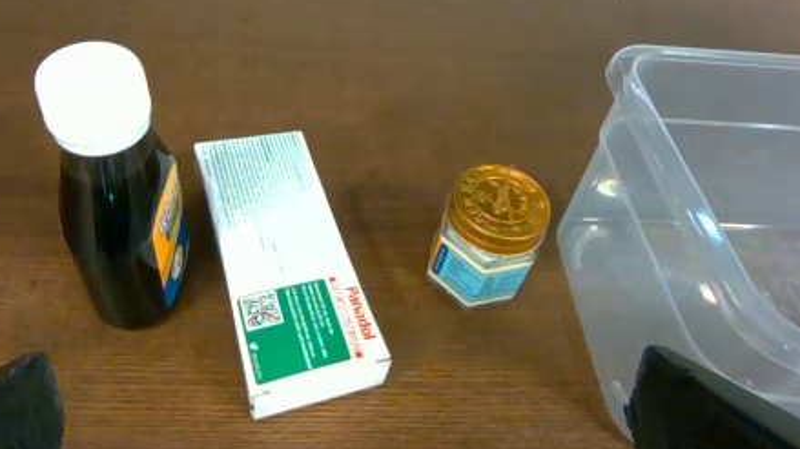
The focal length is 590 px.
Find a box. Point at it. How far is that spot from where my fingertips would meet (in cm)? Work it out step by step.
Where the fingertips would meet: at (344, 382), depth: about 9.5 cm
Box: at (316, 355), depth: about 20.7 cm
Ahead = object depth - fingertip depth = 20.7 - 9.5 = 11.2 cm
Right of the fingertips: about -1.1 cm
Down from the fingertips: about 3.0 cm
Distance = sqrt(ahead^2 + right^2 + down^2) = sqrt(11.2^2 + (-1.1)^2 + 3.0^2) = 11.6 cm
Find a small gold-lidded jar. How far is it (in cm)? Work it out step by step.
Pixel: (498, 210)
Edges: (466, 306), (512, 169)
Span in pixels = sqrt((512 - 466)^2 + (306 - 169)^2) = 145 px
True span: about 6.1 cm
Depth = focal length * true span / span in pixels = 590 * 6.1 / 145 = 24.8 cm
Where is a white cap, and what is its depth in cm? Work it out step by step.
Pixel: (88, 77)
Edges: (80, 42), (107, 154)
Span in pixels = sqrt((107 - 80)^2 + (154 - 42)^2) = 115 px
True span: about 3.5 cm
Depth = focal length * true span / span in pixels = 590 * 3.5 / 115 = 18.0 cm
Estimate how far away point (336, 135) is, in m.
0.323
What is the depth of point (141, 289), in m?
0.217
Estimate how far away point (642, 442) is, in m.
0.093
